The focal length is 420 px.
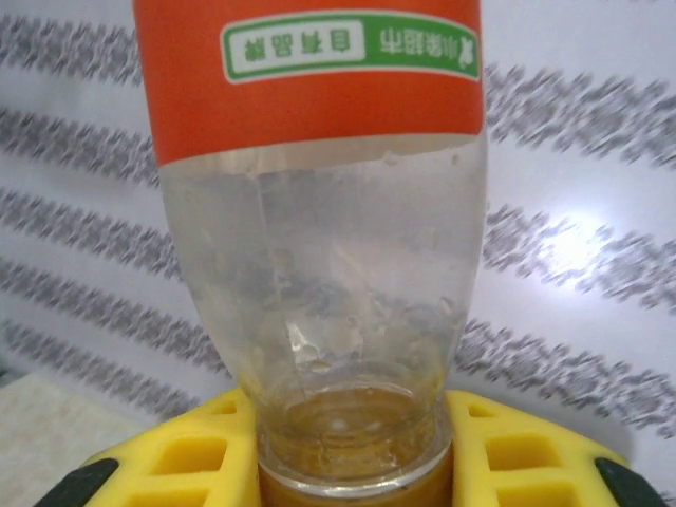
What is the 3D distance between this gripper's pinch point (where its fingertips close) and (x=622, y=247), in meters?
0.424

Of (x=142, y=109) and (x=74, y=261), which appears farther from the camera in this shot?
(x=74, y=261)

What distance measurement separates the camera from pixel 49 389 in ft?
2.597

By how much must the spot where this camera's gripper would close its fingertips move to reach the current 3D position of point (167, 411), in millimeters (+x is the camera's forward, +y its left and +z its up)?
(617, 295, -229)

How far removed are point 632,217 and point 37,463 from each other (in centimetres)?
86.7

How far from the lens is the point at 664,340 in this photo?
0.414 m

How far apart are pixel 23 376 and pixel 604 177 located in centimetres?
102.8

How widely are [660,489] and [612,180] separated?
1.123 feet

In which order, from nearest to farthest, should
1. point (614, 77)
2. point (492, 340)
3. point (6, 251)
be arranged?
point (614, 77)
point (492, 340)
point (6, 251)

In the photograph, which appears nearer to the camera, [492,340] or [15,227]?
[492,340]

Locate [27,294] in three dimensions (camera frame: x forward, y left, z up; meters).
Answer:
(0.765, 0.578, -0.067)

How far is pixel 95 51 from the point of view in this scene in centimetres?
57.4

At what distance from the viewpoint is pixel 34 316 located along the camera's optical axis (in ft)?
2.544

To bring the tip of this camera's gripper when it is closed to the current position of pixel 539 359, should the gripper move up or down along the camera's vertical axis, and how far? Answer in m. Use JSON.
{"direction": "down", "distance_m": 0.079}

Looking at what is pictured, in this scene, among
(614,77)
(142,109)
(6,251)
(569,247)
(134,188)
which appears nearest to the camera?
(614,77)

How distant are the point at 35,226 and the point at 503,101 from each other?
2.480ft

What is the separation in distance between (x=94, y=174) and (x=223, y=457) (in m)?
0.688

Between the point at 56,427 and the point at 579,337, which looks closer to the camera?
the point at 579,337

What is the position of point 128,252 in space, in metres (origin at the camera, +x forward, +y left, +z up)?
(0.649, 0.330, 0.008)

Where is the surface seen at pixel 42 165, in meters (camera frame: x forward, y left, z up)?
(0.666, 0.479, 0.150)

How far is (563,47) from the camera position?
386 mm

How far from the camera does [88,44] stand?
0.575m

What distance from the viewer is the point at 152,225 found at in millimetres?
618

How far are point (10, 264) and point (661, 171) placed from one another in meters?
0.988

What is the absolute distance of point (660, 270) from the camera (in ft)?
1.313

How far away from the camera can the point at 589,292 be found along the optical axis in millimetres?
428

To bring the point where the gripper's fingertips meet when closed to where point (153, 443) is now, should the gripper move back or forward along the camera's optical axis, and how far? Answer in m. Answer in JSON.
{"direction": "back", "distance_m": 0.027}
